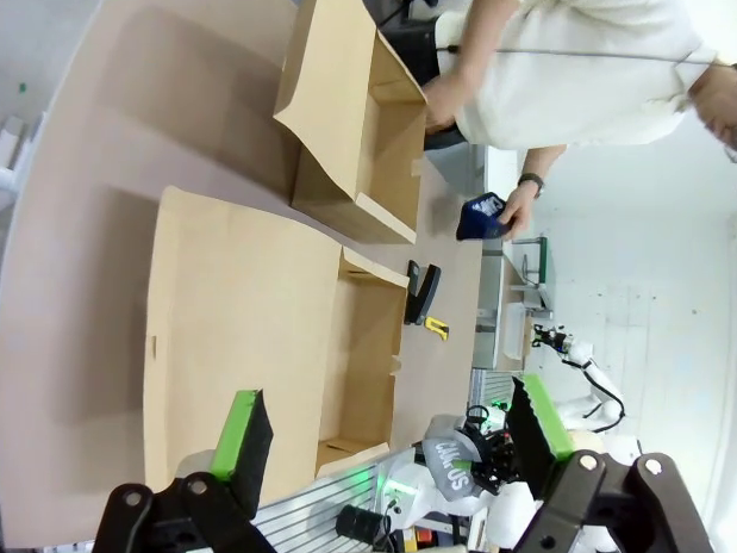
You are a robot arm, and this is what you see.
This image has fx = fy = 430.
The distance between the lens and the surface at x=711, y=426 is 239 cm.
Along the camera's viewing axis, the surface at x=91, y=43 is 26 cm out.
A straight line from the surface at x=304, y=339 to the surface at x=482, y=294 would be 190 cm long.
